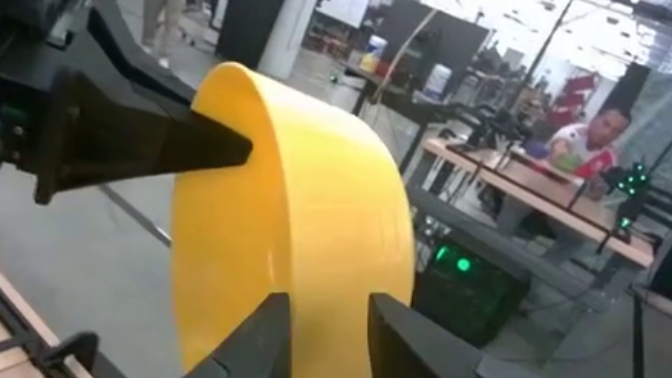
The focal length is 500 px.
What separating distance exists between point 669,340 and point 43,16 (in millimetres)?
4625

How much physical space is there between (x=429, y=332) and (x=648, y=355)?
161.62 inches

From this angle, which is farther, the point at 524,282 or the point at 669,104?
the point at 669,104

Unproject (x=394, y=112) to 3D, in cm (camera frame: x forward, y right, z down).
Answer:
(319.1, 34.9, -47.1)

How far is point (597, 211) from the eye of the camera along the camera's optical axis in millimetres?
2736

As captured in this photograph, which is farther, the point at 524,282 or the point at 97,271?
the point at 524,282

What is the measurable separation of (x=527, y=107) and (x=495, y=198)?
23.74 inches

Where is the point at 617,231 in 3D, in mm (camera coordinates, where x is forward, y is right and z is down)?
(2536, 1349, 213)

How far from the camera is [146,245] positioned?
2.393 meters

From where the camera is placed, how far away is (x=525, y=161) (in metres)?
2.936

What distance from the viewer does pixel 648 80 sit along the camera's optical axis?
388.4 cm

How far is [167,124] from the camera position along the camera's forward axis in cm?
17.5

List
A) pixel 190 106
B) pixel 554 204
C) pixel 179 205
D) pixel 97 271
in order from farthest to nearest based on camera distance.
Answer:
pixel 554 204 > pixel 97 271 > pixel 179 205 > pixel 190 106

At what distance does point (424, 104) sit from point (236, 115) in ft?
9.644

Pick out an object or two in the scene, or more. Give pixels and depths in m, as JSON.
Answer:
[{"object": "held bowl", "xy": [303, 253], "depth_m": 0.115}]

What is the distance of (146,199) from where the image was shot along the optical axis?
2.813m

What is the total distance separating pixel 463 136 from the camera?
316.6cm

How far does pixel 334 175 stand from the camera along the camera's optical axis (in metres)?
0.129
